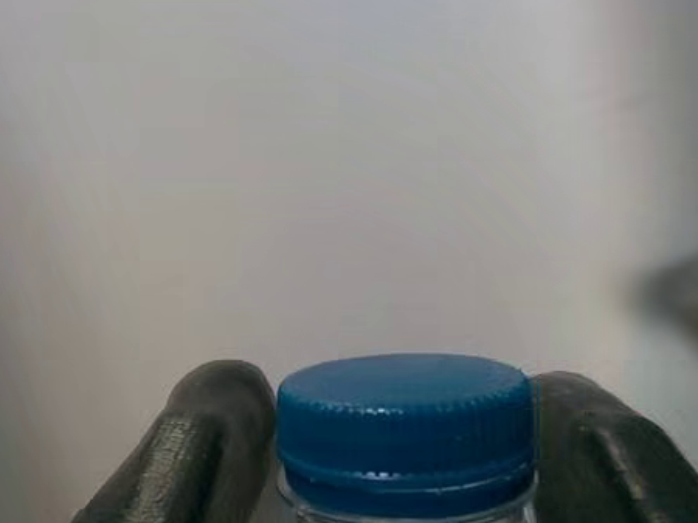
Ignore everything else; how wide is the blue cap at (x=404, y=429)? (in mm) That'd be about 31 millimeters.
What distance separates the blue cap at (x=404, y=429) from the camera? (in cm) 6.9 centimeters.
